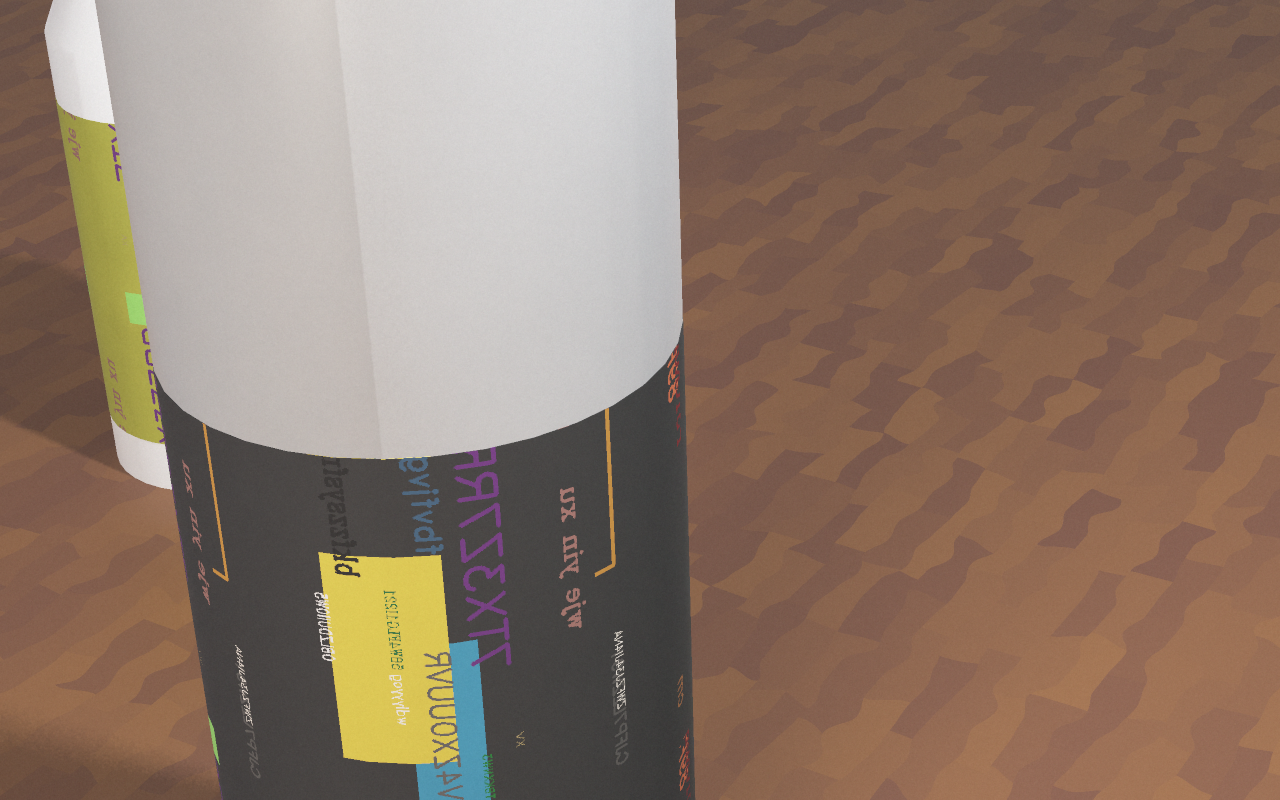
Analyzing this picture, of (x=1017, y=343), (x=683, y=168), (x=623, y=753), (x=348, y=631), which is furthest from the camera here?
(x=683, y=168)

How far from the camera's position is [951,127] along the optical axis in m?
0.840

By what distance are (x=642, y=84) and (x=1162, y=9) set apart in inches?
26.94

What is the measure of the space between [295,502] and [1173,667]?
0.276 m

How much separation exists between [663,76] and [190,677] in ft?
0.883

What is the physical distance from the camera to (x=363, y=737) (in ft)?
1.147

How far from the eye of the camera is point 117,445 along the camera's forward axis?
0.630 metres

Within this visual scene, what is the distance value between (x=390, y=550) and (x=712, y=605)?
23.8 centimetres

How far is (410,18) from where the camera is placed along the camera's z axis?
291 mm

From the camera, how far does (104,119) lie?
0.566 meters

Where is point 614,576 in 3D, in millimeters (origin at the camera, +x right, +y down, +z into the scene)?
(-4, 28, 350)

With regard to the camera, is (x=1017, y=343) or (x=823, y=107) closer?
(x=1017, y=343)

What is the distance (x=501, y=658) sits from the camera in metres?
0.344

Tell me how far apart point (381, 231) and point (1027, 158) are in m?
0.541

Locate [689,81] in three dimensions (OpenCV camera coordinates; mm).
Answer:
(20, -131, 893)

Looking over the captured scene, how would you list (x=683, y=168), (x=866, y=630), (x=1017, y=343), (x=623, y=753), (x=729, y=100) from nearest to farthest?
(x=623, y=753) < (x=866, y=630) < (x=1017, y=343) < (x=683, y=168) < (x=729, y=100)

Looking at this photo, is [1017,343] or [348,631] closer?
[348,631]

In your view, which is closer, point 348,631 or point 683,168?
point 348,631

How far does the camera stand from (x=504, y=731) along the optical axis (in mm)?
350

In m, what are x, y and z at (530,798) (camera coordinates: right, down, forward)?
(-0.018, 0.066, 0.359)

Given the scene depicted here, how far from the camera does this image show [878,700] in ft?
1.714

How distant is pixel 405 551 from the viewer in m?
0.331

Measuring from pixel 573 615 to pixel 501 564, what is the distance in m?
0.018
